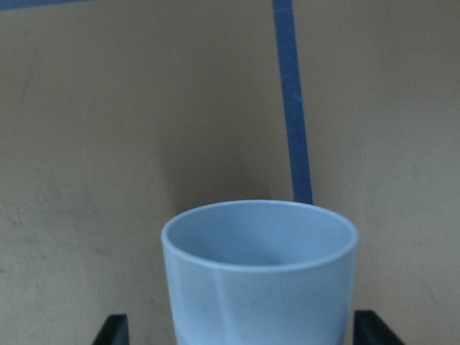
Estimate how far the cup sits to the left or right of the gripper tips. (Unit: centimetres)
0.5 cm to the right
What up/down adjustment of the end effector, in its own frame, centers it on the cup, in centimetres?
3.5 cm up
